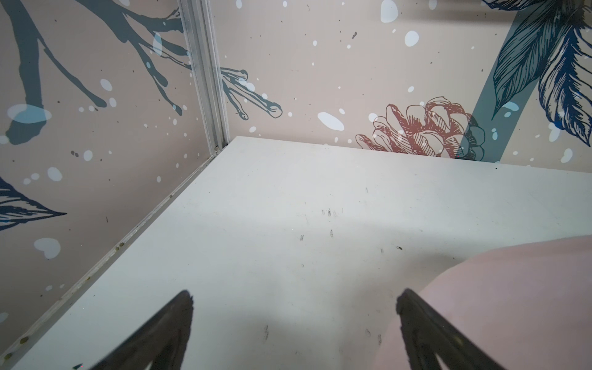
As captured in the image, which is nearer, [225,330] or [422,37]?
[225,330]

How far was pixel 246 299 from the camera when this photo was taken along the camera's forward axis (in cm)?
20.5

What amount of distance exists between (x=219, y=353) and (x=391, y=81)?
0.475 m

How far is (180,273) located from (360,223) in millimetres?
229

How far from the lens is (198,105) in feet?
1.508

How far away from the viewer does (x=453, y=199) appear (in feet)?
1.103

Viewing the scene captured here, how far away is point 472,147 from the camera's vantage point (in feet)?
1.464

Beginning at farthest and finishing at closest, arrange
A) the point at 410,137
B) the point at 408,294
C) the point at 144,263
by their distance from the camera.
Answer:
the point at 410,137
the point at 144,263
the point at 408,294

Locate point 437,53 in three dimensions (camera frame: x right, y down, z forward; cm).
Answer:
(26.3, -21.8, 38.1)

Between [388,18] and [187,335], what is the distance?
1.584ft

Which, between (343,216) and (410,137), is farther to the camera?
(410,137)

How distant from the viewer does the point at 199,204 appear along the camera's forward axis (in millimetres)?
313

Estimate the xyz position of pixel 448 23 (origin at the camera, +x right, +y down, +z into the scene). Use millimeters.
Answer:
(267, -253, 359)

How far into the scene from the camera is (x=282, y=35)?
40.7 centimetres

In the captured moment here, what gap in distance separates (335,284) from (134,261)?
22.6 centimetres

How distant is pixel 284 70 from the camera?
0.439 m

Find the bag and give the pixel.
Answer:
(496, 304)

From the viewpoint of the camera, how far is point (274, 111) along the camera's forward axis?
484mm
